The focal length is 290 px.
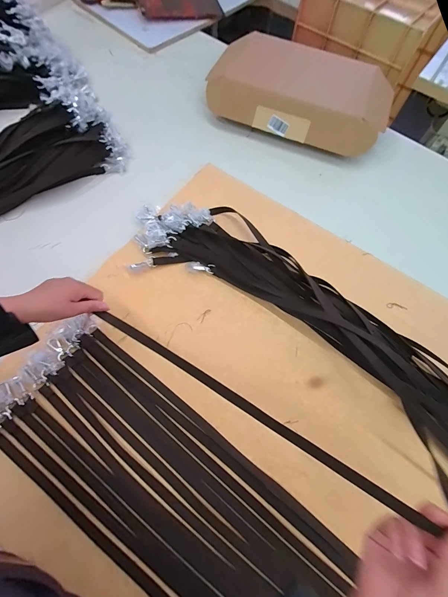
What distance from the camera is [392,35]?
93.1cm

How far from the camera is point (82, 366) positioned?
522 mm

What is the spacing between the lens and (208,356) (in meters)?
0.55

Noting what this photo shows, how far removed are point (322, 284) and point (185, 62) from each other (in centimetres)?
79.3

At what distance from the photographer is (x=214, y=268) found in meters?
0.60

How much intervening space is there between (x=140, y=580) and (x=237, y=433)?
23.6cm

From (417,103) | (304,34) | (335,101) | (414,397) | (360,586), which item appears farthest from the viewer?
(417,103)

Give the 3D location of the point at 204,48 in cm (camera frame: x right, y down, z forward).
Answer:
(-5.8, -75.3, 87.0)

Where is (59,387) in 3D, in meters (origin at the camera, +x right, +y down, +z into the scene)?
(-0.285, 0.154, 0.502)

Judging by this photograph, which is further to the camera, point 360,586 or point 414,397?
point 414,397

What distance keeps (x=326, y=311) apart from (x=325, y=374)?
117mm

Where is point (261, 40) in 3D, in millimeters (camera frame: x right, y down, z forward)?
(101, -688, 770)

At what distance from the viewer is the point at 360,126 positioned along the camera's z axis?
26.60 inches

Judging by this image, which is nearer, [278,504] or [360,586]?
[360,586]

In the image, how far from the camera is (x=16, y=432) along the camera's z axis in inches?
18.47

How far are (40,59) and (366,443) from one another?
115.2 centimetres

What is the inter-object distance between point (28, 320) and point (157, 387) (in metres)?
0.23

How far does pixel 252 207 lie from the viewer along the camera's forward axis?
688 millimetres

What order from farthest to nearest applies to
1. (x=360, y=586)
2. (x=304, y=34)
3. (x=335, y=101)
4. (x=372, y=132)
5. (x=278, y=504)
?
(x=304, y=34)
(x=335, y=101)
(x=372, y=132)
(x=278, y=504)
(x=360, y=586)

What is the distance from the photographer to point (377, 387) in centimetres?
52.6

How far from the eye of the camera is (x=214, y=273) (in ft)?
1.99

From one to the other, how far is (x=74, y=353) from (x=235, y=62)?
0.85 meters

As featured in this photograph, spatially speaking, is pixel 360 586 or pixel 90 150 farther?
pixel 90 150
